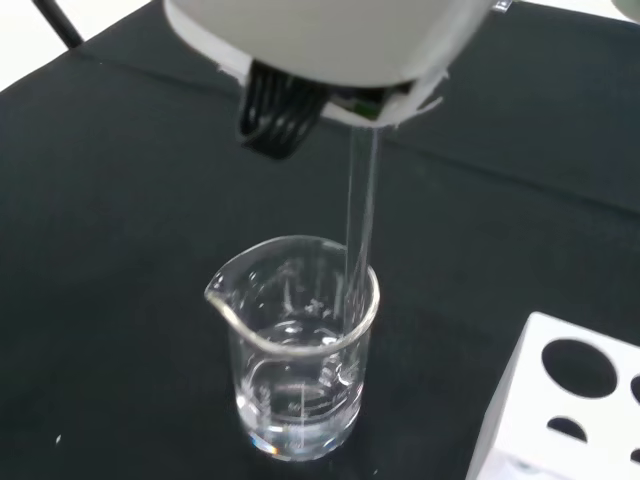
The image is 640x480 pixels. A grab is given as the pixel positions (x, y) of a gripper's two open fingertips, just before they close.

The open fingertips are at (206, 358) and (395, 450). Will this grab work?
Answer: No

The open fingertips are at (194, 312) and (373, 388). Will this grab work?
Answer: Yes

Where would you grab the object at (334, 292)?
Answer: [[191, 326], [389, 328]]

